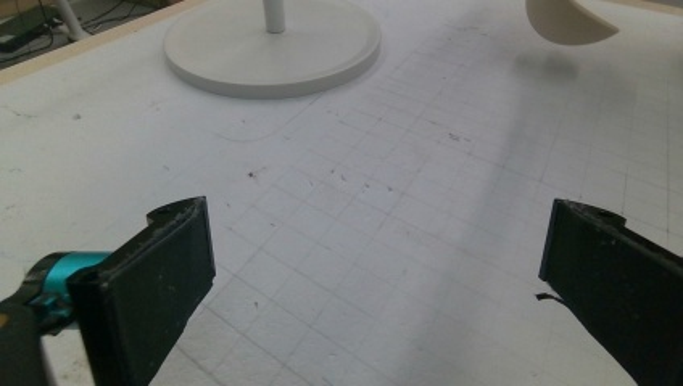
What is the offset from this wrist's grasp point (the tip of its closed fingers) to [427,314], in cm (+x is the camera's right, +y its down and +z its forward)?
(3.2, 5.1, 5.5)

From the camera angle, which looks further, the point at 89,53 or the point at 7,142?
the point at 89,53

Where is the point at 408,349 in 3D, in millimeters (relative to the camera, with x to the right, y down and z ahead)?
(30, 71, 157)

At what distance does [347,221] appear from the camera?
0.672 ft

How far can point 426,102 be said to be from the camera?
290 millimetres

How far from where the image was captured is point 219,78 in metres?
0.285

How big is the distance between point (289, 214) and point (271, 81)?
13.1cm

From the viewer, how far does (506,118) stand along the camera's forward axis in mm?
278

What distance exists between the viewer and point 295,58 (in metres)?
0.311

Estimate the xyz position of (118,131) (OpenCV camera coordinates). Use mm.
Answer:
(-164, -46, 256)

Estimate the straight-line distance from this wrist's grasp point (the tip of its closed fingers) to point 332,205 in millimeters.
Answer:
100

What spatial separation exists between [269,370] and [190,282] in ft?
0.284

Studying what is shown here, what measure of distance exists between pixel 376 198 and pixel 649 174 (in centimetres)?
19.2

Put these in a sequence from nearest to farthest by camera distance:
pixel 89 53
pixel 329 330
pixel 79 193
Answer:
pixel 329 330 < pixel 79 193 < pixel 89 53

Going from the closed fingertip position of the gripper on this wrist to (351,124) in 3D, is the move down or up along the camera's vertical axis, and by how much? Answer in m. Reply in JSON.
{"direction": "up", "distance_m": 0.060}

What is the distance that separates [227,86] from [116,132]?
0.089 m

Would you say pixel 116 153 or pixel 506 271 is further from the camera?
pixel 116 153

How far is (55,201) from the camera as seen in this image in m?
0.209

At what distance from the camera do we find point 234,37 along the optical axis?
0.335 metres

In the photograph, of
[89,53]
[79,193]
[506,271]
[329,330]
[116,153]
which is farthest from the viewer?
[89,53]

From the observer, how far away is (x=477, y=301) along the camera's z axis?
0.569 ft

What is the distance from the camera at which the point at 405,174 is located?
23.2 centimetres

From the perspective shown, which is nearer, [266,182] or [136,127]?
[266,182]

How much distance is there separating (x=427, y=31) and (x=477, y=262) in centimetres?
29.1

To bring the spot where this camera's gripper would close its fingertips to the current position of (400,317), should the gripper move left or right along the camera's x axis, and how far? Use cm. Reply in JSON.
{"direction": "right", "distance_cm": 1.8}

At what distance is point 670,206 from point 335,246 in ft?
0.699

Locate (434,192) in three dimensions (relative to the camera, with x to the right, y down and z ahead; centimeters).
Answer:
(5.8, -0.1, 22.2)
